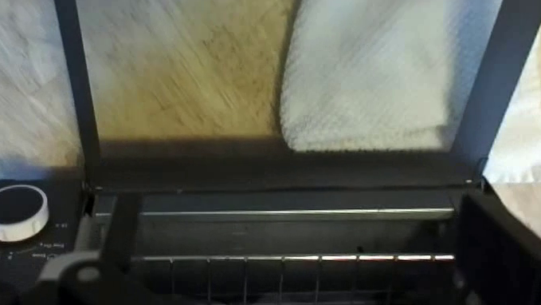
**Question:** Looking at this photo, what's the depth of point (x=127, y=128)?
**Answer:** Approximately 41.0 centimeters.

**Question:** Along the viewing direction, how far away is point (x=109, y=44)?
**Answer:** Maybe 37.8 centimeters.

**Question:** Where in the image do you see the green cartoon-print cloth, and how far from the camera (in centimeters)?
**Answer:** There isn't a green cartoon-print cloth in this view.

**Question:** At which pixel can you see the cloth, and how far away, in centimeters?
**Answer:** (x=371, y=70), 39.3 centimeters

